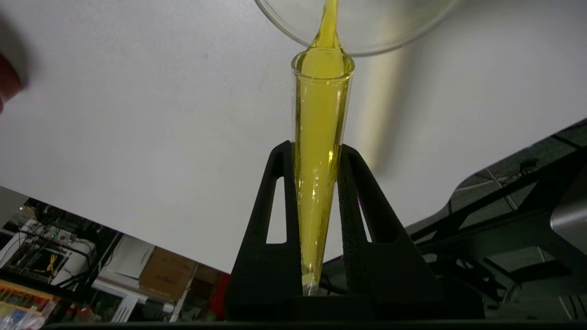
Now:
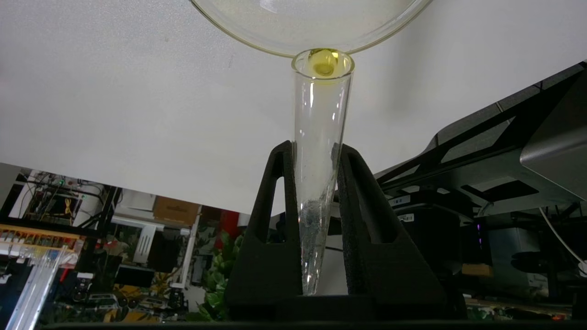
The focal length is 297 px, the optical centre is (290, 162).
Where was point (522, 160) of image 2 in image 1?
[552, 225]
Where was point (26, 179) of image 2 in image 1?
[19, 229]
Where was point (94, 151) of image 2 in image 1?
[102, 181]
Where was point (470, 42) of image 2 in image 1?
[495, 76]
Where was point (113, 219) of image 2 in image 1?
[95, 283]
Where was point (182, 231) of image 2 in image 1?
[166, 306]
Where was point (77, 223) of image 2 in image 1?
[55, 282]
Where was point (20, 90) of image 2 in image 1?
[53, 103]
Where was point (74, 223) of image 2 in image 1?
[52, 282]
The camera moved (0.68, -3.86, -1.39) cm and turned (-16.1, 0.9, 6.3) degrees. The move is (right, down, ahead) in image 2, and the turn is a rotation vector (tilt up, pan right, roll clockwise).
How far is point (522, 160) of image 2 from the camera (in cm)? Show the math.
Match in image 1: (552, 225)
Lens distortion: small
Corrected for the turn = (552, 225) rotated by (16.1, -0.9, -6.3) degrees = (543, 112)
Disparity in y = 112 - 160 = -48 px
Pixels from centre = 112 - 162 = -50 px
Depth = (focal length × move down - pixels from centre × move ahead) / disparity = (297 × (-3.86) - (-50) × (-1.39)) / (-48) = (-1146.42 - 69.5) / (-48) = -1215.92 / (-48) = 25.3 cm
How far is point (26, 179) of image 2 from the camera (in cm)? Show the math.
Match in image 1: (19, 229)
Lens distortion: small
Corrected for the turn = (19, 229) rotated by (16.1, -0.9, -6.3) degrees = (25, 174)
Disparity in y = 174 - 179 = -5 px, too small to triangulate
Depth ≈ 228.8 cm
